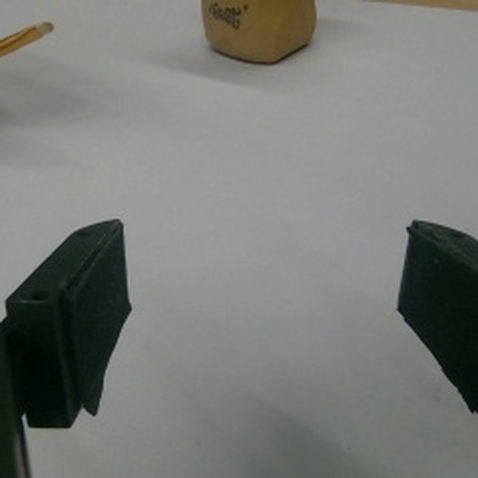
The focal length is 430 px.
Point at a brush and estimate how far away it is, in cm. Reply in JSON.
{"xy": [12, 40], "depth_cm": 23.6}
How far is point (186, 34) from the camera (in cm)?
36.9
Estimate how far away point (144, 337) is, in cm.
16.2
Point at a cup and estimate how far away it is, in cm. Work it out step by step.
Location: (259, 28)
Endpoints: (206, 31), (313, 31)
Span in pixels = 313 - 206 = 107 px
Real span ~ 7.8 cm
Distance from the camera = focal length * real span / span in pixels = 430 * 7.8 / 107 = 31.3 cm
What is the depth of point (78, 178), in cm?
23.8
